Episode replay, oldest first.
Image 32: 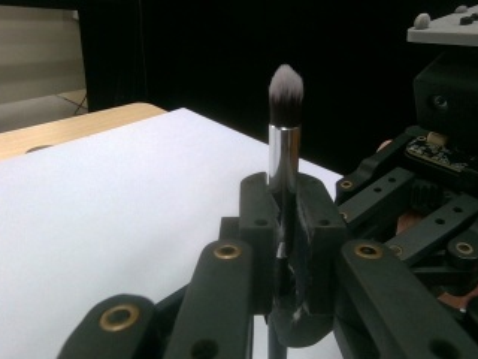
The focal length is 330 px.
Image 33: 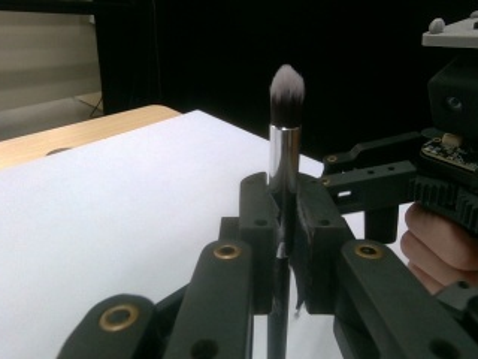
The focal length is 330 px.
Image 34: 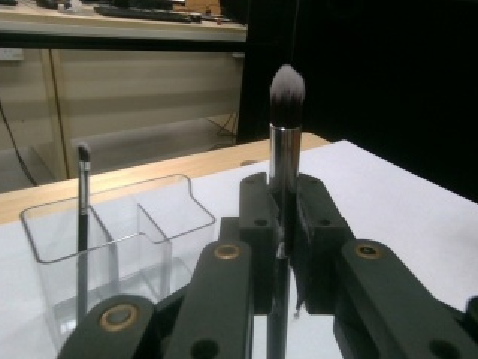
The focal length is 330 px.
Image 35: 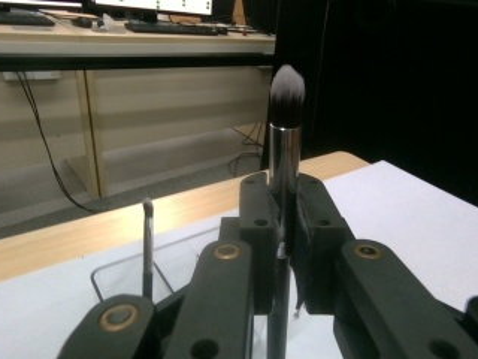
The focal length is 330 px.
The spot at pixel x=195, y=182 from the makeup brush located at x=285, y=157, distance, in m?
1.784 m
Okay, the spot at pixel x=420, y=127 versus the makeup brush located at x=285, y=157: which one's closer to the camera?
the makeup brush located at x=285, y=157
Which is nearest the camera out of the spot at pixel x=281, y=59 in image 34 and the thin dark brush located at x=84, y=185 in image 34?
the thin dark brush located at x=84, y=185 in image 34
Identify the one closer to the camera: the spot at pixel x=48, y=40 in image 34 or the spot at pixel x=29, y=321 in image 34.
the spot at pixel x=29, y=321 in image 34
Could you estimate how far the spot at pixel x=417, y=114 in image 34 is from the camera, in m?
1.086 m
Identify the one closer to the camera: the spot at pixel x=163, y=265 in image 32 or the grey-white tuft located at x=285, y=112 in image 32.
the grey-white tuft located at x=285, y=112 in image 32
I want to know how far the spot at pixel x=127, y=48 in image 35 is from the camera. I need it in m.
1.302 m
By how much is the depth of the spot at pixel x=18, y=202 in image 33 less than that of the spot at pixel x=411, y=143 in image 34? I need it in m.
0.805 m
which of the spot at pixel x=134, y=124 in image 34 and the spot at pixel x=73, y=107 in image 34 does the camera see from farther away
the spot at pixel x=134, y=124 in image 34
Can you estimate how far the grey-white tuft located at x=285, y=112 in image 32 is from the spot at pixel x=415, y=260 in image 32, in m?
0.071 m
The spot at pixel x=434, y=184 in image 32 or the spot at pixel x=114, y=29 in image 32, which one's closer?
the spot at pixel x=434, y=184 in image 32
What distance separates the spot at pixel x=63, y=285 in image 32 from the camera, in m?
0.251 m
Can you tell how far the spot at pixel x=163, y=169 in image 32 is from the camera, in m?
0.416 m
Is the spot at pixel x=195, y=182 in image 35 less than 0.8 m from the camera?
no
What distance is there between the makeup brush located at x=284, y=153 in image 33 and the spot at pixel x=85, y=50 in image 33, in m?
1.817 m
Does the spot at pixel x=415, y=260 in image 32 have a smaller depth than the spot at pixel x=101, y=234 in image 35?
yes
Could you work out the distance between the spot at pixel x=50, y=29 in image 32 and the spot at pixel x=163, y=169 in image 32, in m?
1.448 m
